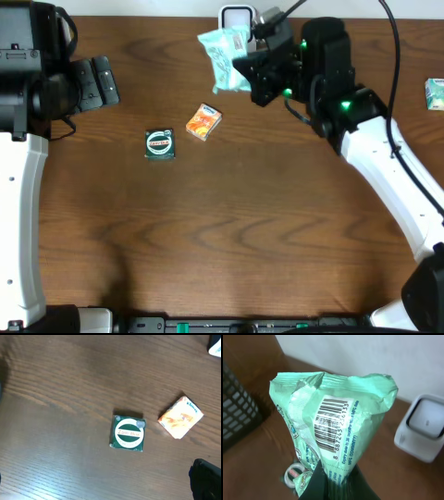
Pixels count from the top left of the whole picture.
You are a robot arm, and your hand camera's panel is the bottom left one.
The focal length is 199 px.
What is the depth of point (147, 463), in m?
0.404
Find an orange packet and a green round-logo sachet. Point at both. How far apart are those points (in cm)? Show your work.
Orange packet: pixel (180, 417), depth ≈ 39.3 cm
Green round-logo sachet: pixel (129, 432), depth ≈ 38.4 cm
Offset in the image plane ≈ 10.8 cm
Depth offset = 39.3 − 38.4 = 0.9 cm
Straight-line distance = √(offset in the image plane² + depth offset²) = √(10.8² + 0.9²) = 10.8 cm
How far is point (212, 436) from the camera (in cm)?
42.0
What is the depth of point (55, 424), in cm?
40.4
